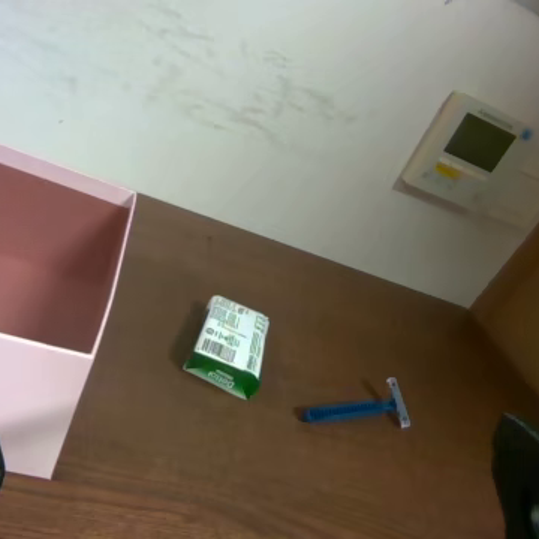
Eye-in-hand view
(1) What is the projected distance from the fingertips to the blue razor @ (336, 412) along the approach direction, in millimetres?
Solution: roughly 240mm
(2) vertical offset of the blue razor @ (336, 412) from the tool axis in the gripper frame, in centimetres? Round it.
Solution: down: 20cm
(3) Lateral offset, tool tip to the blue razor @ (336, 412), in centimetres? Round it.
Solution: right: 8cm
